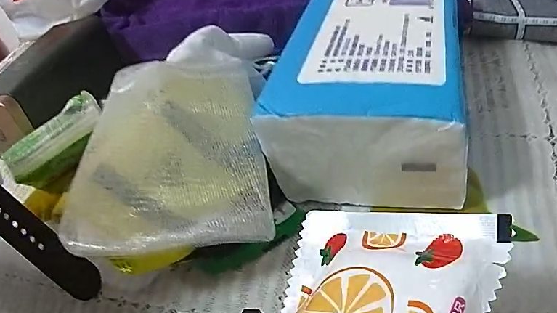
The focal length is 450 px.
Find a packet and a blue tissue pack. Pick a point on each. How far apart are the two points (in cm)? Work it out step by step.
Packet: pixel (390, 296), depth ~ 10.3 cm
Blue tissue pack: pixel (358, 115), depth ~ 17.1 cm
Offset across the image ~ 5.7 cm
Depth offset = 17.1 - 10.3 = 6.8 cm
Distance = sqrt(offset across the image**2 + depth offset**2) = sqrt(5.7**2 + 6.8**2) = 8.9 cm
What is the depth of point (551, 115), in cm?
23.7
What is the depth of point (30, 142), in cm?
22.9
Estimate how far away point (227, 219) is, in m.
0.178
